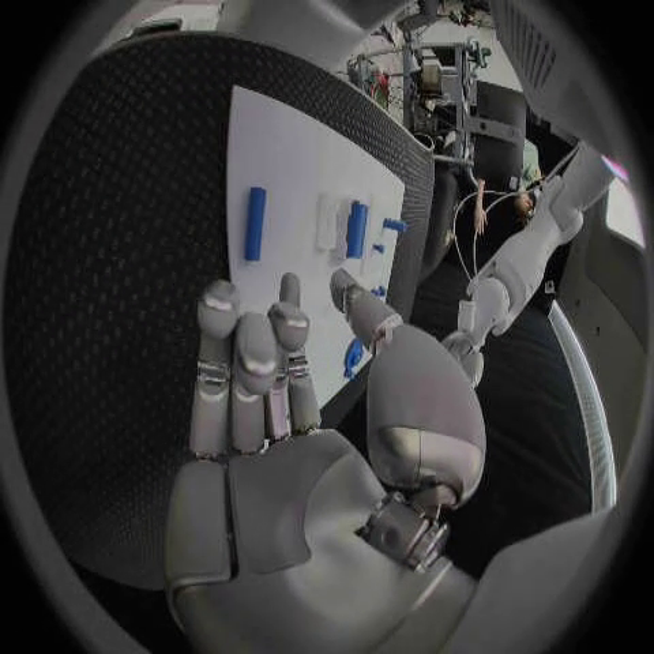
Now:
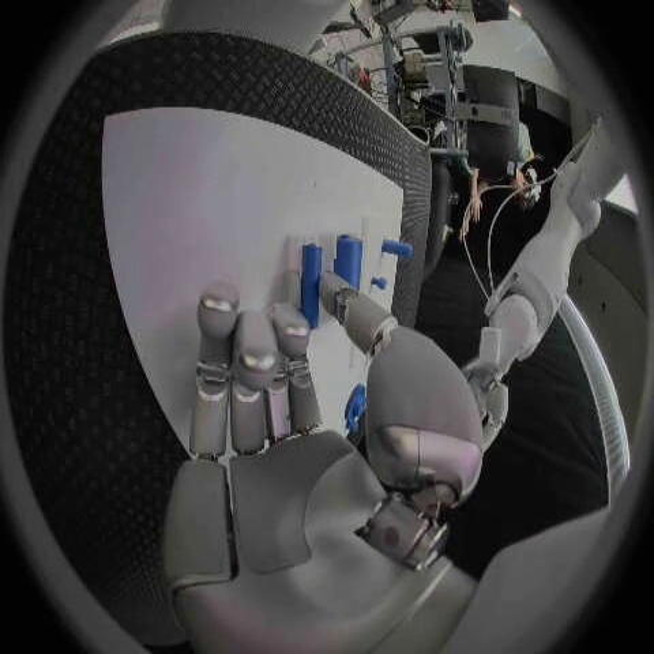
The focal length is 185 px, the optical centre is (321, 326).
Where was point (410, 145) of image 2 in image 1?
[413, 148]
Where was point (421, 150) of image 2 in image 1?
[423, 154]
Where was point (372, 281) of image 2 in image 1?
[374, 246]
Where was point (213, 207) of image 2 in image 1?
[283, 162]
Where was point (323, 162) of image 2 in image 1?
[345, 152]
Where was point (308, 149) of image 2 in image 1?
[337, 141]
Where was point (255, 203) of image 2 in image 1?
[304, 167]
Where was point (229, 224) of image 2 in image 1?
[290, 174]
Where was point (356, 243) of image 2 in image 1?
[363, 206]
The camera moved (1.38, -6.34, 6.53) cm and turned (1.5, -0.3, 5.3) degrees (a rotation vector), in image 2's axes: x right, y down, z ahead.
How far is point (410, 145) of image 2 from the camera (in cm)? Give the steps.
In image 1: (413, 148)
Lens distortion: too large to triangulate
Depth ≈ 28.7 cm
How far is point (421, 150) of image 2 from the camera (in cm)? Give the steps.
In image 1: (423, 154)
Lens distortion: too large to triangulate
Depth ≈ 35.0 cm
